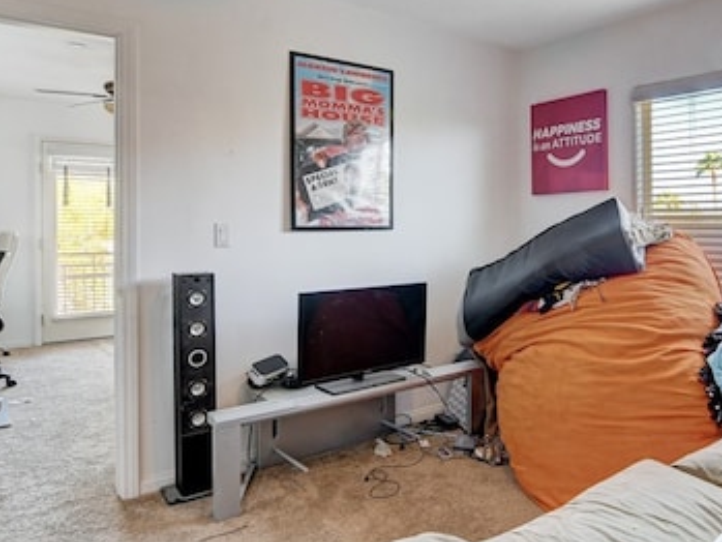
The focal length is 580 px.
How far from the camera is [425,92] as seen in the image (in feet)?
11.4

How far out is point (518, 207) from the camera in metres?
3.97

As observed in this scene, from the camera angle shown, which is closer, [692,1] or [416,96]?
[692,1]

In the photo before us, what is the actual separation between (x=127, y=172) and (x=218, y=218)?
0.44 metres

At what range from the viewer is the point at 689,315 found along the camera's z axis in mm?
2333

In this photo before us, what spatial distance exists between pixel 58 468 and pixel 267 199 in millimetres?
1674

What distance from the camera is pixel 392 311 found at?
3086 mm

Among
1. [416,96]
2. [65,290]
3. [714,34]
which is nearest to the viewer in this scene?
[714,34]

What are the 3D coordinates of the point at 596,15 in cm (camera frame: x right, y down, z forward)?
(137, -149, 306)

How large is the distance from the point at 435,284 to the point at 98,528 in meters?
2.00

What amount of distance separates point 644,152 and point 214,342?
2519 mm

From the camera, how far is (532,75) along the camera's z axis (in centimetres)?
377

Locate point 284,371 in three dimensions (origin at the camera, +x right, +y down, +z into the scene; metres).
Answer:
(-0.34, 0.48, 3.04)

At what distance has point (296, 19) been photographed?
3041 millimetres

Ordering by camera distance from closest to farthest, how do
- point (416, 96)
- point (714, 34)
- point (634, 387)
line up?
point (634, 387) → point (714, 34) → point (416, 96)

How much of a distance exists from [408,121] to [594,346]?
5.74ft

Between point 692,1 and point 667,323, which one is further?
point 692,1

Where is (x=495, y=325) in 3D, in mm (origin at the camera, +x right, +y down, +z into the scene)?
(733, 291, 3066)

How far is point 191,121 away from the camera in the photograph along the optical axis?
2864mm

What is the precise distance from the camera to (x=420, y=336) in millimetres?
3166

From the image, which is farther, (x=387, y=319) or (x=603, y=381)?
(x=387, y=319)

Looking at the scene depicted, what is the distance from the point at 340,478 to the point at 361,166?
1612 mm

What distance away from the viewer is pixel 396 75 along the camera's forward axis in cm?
335
